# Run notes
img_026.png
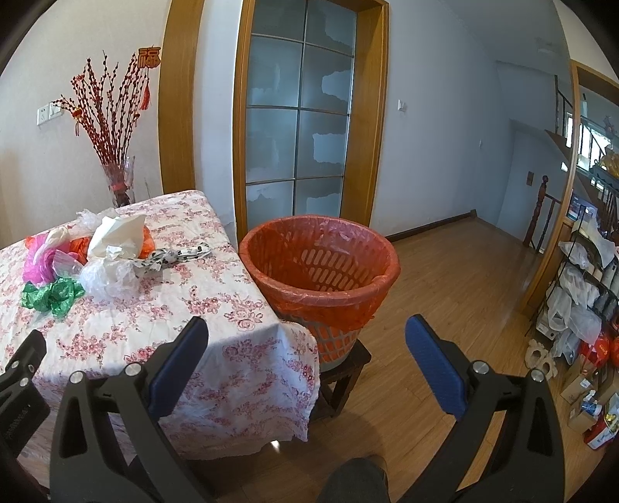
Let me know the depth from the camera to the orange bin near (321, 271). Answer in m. About 0.58 m from the camera.
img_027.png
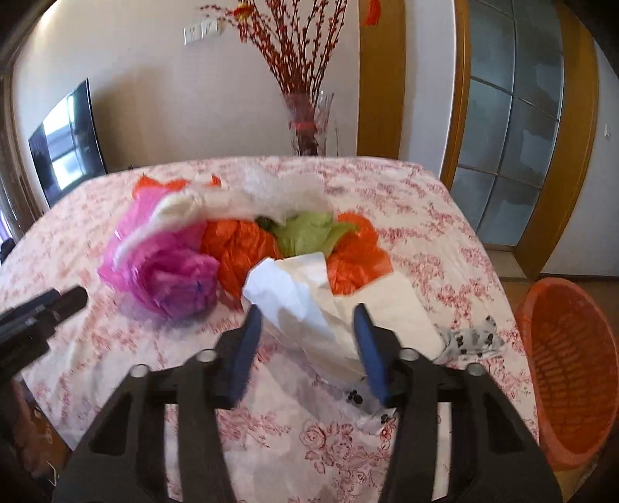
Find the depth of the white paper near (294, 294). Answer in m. Roughly 0.12 m.
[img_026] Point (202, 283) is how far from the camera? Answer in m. About 0.29 m.
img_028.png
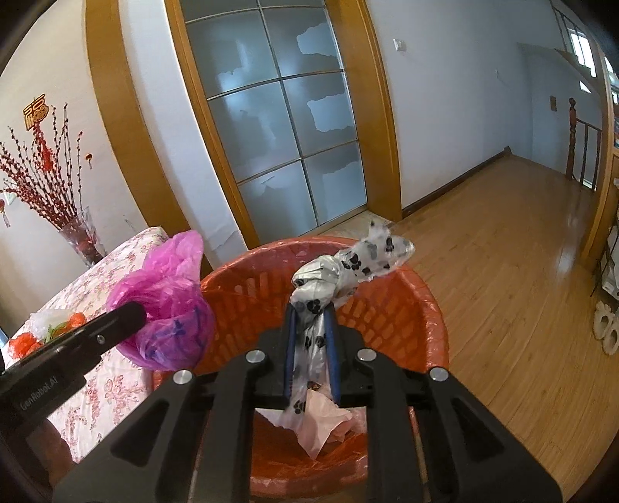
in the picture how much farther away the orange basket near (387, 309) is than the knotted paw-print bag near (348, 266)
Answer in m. Roughly 0.13 m farther from the camera.
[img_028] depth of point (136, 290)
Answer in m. Maybe 0.11 m.
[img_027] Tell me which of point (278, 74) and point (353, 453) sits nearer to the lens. Point (353, 453) is nearer.
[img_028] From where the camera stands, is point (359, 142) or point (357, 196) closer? Point (359, 142), I think.
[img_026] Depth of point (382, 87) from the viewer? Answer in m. Maybe 1.27 m.
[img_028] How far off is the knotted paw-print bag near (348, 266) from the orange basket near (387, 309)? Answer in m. Close to 0.15 m.
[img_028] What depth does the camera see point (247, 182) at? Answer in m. 1.27 m, roughly.
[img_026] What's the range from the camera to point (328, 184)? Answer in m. About 1.81 m from the camera.
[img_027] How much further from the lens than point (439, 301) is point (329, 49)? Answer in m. 0.22 m farther.
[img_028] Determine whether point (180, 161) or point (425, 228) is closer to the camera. I'd say point (180, 161).
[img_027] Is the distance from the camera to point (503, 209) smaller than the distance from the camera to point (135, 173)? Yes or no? no
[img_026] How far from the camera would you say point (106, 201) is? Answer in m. That's 0.81 m.
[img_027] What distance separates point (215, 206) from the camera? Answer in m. 0.21 m.
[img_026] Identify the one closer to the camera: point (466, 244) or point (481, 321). Closer: point (481, 321)
